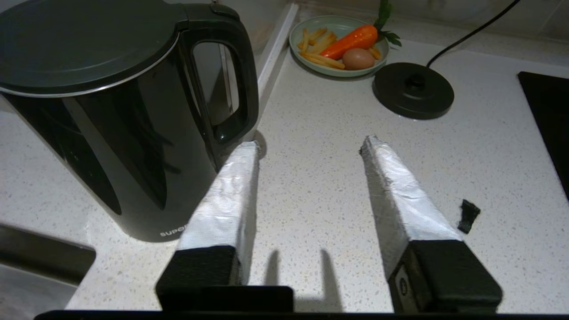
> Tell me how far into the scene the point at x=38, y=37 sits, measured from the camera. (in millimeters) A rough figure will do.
The depth is 195mm.
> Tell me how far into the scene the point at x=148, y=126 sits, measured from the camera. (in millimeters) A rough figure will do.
The depth is 225mm.
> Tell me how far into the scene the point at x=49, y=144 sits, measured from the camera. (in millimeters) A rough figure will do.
The depth is 215mm.
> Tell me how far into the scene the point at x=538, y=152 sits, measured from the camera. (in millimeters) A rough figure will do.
The depth is 462mm.
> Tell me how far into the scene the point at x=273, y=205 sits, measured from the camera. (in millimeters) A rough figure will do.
The depth is 383mm.
